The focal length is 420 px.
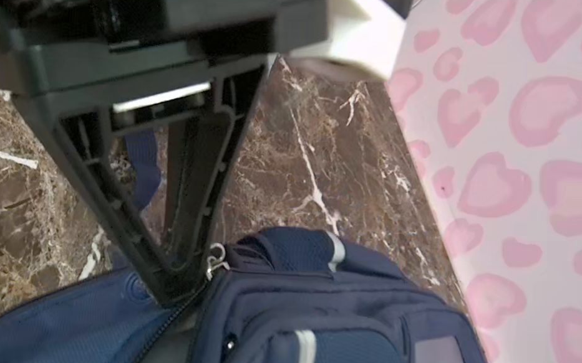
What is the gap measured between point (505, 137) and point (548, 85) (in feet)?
0.20

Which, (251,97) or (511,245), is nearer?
(251,97)

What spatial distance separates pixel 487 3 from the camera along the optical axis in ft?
2.07

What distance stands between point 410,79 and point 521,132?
16.9 centimetres

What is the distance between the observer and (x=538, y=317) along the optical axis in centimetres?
51.8

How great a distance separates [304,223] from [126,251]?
29.1 cm

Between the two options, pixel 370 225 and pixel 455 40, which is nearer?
pixel 370 225

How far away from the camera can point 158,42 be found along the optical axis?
0.318ft

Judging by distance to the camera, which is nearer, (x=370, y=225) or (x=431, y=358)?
(x=431, y=358)

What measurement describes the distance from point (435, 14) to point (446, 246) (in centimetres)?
30.9

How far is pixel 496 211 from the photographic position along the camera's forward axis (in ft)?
1.87

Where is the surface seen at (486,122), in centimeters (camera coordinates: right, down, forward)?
(22.4, -6.1, 59.9)

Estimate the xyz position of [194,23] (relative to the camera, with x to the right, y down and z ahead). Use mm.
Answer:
(-18, -27, 79)

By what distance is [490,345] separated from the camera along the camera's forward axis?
1.774ft

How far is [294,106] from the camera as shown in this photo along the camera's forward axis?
482mm

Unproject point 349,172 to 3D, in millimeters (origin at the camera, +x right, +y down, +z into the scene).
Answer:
(57, -7, 495)

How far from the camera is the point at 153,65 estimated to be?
0.317ft

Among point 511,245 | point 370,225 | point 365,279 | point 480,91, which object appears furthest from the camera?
point 480,91

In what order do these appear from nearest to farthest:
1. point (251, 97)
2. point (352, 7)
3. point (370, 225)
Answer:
point (251, 97)
point (352, 7)
point (370, 225)

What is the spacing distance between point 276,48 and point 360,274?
22.5cm

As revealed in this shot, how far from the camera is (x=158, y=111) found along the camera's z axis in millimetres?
110

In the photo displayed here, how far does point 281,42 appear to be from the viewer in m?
0.10

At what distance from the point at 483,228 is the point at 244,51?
1.741ft
